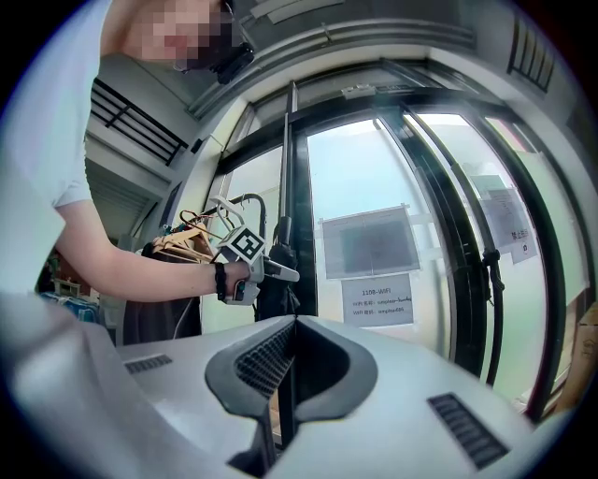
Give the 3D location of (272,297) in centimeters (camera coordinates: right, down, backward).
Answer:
(-6.4, 12.8, -32.1)

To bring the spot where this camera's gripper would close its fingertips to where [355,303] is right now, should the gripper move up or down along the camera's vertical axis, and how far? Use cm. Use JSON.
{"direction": "down", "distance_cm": 20.2}

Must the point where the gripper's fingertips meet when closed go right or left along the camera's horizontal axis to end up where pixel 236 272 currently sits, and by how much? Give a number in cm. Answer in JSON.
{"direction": "left", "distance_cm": 11.7}

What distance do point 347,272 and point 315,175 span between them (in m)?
0.61

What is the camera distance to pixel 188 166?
1.14m

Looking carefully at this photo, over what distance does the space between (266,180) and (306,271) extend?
79.9cm

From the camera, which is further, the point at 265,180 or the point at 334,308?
the point at 265,180

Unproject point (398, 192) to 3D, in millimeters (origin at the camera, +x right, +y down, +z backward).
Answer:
(496, -255, -600)

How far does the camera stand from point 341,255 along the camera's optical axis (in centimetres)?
63.3

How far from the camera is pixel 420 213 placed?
53.4cm

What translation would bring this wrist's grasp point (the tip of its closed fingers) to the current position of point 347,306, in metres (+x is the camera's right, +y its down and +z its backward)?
(0.212, 0.218, -0.454)

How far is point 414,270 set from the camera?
48.9 centimetres

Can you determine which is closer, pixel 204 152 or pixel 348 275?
pixel 348 275

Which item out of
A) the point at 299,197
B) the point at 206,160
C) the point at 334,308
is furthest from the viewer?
the point at 206,160

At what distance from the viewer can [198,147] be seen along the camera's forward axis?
4.012 ft

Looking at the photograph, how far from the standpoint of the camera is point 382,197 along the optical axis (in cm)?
62.6

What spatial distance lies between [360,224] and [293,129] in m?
1.02

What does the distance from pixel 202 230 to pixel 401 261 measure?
92.7 centimetres

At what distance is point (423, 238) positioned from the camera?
50.4 cm

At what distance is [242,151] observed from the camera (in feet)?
4.00

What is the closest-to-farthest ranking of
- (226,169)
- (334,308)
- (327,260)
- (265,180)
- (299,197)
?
(334,308), (327,260), (299,197), (265,180), (226,169)

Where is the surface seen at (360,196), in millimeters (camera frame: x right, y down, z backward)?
(313, -238, -675)

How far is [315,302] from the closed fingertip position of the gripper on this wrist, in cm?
55.9

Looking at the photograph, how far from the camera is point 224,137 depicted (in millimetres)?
1404

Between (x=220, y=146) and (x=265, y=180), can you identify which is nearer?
(x=265, y=180)

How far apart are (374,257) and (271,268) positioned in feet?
1.55

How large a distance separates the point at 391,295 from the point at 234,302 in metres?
0.57
